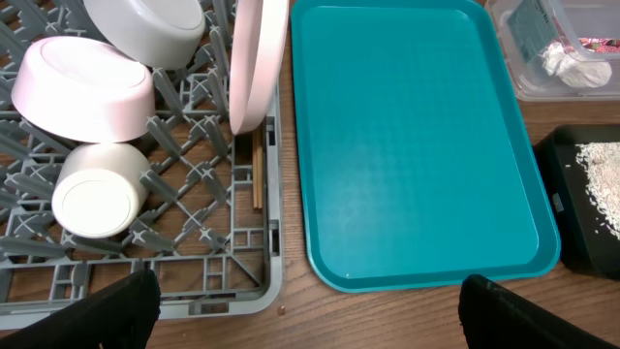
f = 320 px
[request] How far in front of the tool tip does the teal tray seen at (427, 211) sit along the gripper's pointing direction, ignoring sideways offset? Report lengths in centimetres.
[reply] approximately 25.0 centimetres
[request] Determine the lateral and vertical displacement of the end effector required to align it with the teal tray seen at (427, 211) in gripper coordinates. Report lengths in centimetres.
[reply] right: 14.1 centimetres / down: 13.4 centimetres
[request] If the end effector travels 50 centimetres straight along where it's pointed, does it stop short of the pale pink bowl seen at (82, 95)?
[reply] nope
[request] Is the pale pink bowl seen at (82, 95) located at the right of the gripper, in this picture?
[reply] nope
